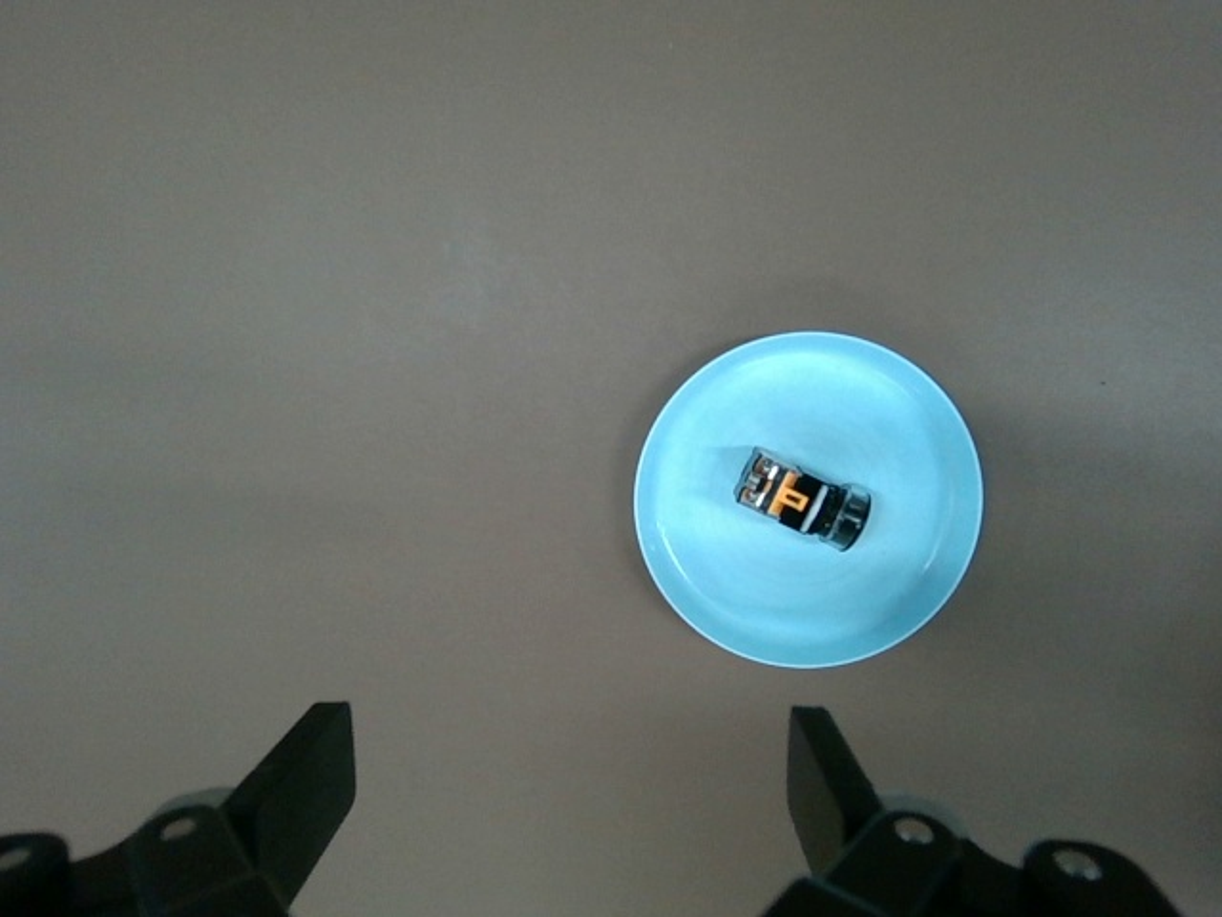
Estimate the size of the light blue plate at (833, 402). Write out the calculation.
Real span: about 18.5 cm
Opposite edges: (634, 499), (982, 499)
Span in pixels = 982 - 634 = 348 px
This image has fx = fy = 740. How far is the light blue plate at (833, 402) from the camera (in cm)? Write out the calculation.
Distance = focal length * real span / span in pixels = 740 * 18.5 / 348 = 39.3 cm
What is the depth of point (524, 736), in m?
0.457
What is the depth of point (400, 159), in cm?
41.9
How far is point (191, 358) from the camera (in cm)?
45.0
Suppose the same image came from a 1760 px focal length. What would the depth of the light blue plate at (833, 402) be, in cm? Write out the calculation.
Distance = focal length * real span / span in pixels = 1760 * 18.5 / 348 = 93.6 cm
